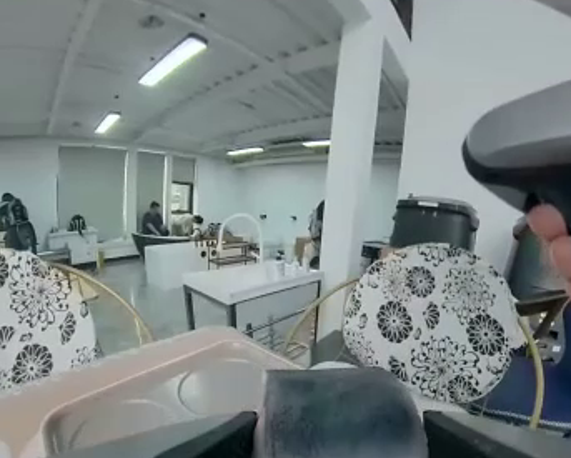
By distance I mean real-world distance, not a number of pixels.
What's the straight distance from the point at <172, 295> over to the point at <338, 185>? Tell me briefly. Somewhere around 9.4 ft.
the depth at the point at <202, 285>? Tell me briefly. Maybe 4.1 ft.
What's farther from the viewpoint: the point at <168, 210> or the point at <172, 295>? Answer in a sentence. That's the point at <168, 210>.
Who's farther from the camera here, the point at <436, 403> or the point at <338, 185>? Answer in a sentence. It would be the point at <338, 185>.
Determine whether the point at <218, 127> is positioned farther from the camera than the point at <147, 288>. (yes/no) Yes
